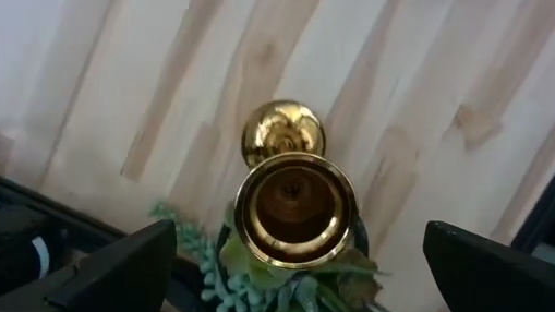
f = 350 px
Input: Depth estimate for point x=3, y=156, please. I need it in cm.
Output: About 27.8 cm.
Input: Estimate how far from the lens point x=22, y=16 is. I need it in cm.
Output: About 26.4 cm.
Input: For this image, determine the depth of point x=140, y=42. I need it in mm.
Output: About 268 mm.
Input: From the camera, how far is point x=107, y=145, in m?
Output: About 0.278 m.
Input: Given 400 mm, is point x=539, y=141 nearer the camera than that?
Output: Yep.
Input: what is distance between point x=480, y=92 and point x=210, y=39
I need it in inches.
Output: About 8.3 in.
